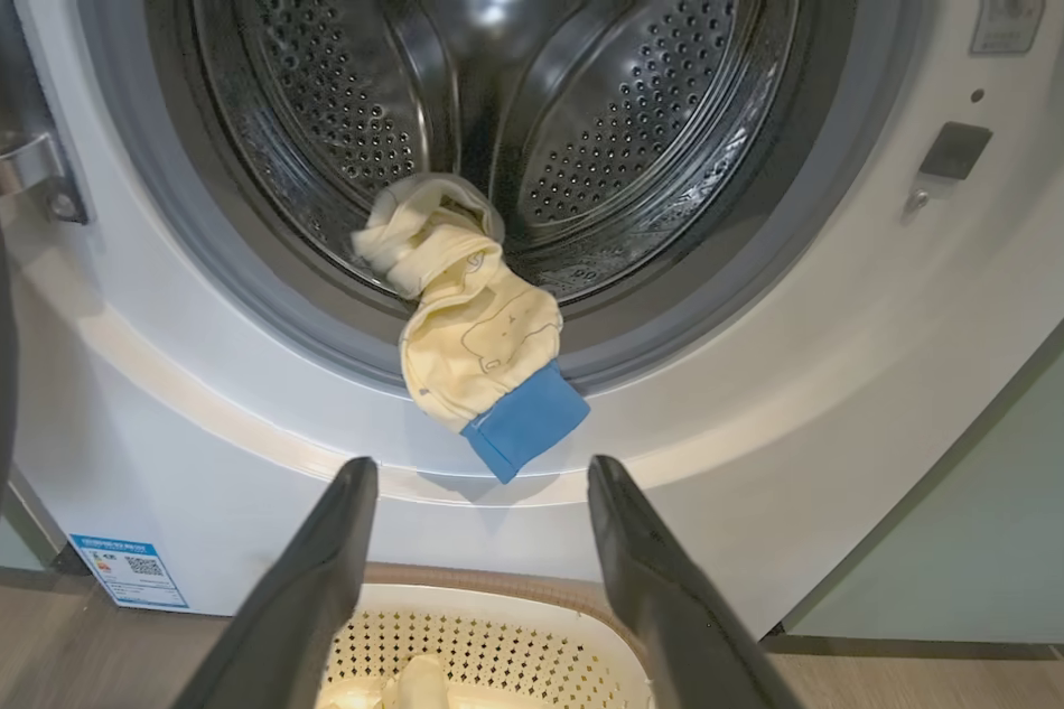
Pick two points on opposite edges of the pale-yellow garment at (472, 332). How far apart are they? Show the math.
Physical size ≈ 19.1 cm
Edges: (378, 196), (551, 447)
Size in the image = √((551 - 378)² + (447 - 196)²) = 305 px
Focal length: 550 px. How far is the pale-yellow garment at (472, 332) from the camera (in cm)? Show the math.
Depth = focal length · physical size / size in the image = 550 · 19.1 / 305 = 34.4 cm
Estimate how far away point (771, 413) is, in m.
0.322
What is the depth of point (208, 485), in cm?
37.8
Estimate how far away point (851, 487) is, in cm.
35.1
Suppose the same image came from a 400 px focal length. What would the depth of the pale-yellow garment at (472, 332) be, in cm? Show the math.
Depth = focal length · physical size / size in the image = 400 · 19.1 / 305 = 25.0 cm
